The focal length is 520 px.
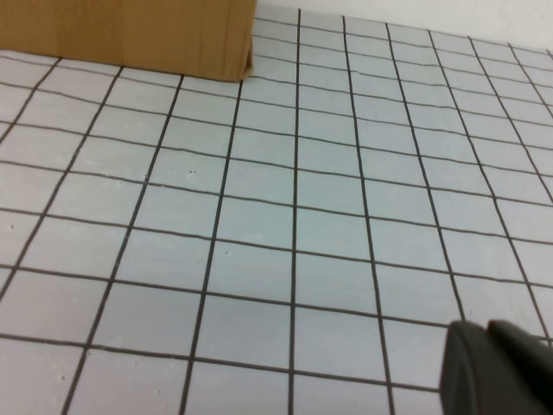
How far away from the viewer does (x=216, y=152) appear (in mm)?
360

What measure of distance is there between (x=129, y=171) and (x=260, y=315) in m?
0.131

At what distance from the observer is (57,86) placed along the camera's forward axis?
0.384 metres

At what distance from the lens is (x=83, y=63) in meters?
0.411

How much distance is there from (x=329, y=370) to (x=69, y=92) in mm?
270

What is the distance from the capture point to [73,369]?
23.3 centimetres

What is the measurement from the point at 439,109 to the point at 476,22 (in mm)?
179

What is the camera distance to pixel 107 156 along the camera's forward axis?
33.7 centimetres

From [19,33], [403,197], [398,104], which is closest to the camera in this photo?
[403,197]

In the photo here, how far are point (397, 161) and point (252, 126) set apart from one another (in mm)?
111

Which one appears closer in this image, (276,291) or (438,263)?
(276,291)

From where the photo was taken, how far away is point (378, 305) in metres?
0.287

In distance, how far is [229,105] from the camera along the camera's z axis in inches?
15.92

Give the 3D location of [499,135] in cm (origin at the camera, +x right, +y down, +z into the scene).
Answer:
(18.7, -7.0, 43.9)

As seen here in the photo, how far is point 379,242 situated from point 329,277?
1.87 inches

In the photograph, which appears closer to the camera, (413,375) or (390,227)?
(413,375)

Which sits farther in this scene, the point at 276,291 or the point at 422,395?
the point at 276,291

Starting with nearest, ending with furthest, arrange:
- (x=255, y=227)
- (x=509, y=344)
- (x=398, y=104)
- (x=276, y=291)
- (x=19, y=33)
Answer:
1. (x=509, y=344)
2. (x=276, y=291)
3. (x=255, y=227)
4. (x=19, y=33)
5. (x=398, y=104)

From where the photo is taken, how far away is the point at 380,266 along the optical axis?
0.308 metres

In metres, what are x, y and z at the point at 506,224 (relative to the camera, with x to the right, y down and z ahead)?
(0.156, 0.004, 0.356)

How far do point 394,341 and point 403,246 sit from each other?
0.071 m

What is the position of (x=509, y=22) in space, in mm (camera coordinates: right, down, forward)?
(251, -210, 567)

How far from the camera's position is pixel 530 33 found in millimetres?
575
